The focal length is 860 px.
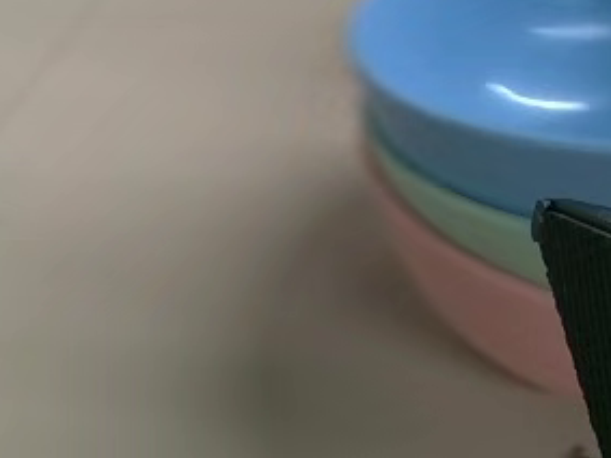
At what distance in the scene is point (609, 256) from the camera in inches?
3.66

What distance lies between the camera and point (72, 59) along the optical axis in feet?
1.195

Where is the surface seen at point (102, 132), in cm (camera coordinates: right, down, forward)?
(-7.9, -3.7, 32.3)

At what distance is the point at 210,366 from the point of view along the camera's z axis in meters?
0.236

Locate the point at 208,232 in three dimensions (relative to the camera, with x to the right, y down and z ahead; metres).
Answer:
(-0.032, 0.001, 0.273)

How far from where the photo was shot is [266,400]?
0.227 meters

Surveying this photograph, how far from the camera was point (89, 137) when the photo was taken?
1.057 ft

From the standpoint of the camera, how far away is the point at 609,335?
9.3 cm

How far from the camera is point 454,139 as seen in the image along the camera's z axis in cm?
17.1

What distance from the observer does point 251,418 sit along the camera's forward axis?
224 millimetres

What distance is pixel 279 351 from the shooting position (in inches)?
9.34

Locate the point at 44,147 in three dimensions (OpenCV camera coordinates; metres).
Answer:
(-0.101, -0.031, 0.321)

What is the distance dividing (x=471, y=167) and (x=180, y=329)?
108mm
